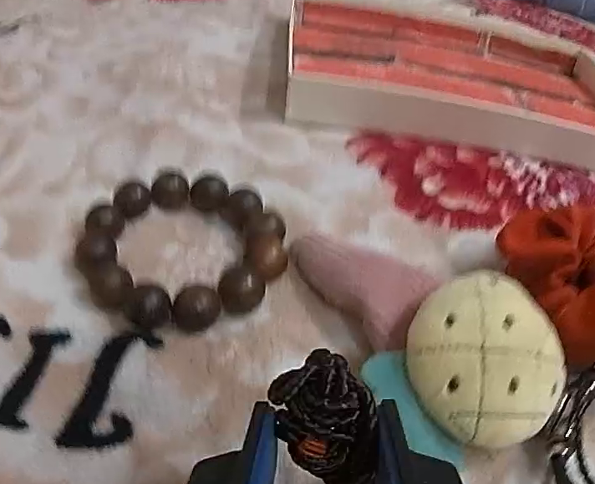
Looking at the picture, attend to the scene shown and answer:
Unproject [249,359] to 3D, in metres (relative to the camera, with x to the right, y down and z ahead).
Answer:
(-0.018, 0.043, 0.188)

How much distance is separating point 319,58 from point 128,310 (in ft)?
0.979

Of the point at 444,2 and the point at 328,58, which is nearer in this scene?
the point at 328,58

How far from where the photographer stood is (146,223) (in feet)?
0.787

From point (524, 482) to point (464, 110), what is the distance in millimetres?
232

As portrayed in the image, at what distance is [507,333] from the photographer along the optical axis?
159 mm

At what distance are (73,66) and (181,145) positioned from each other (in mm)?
173

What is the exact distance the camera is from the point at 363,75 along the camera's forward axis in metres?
0.399

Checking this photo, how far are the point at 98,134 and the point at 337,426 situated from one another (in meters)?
0.254

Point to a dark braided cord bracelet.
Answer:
(323,420)

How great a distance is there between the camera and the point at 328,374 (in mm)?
114

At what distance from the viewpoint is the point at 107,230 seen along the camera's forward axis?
22.0cm

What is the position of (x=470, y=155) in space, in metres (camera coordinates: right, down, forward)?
(0.110, -0.057, 0.318)

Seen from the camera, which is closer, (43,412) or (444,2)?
(43,412)

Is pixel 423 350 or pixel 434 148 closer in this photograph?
pixel 423 350

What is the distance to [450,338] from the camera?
0.161 metres

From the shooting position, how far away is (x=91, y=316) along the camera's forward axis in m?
0.194

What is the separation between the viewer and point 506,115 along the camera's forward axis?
0.312 metres
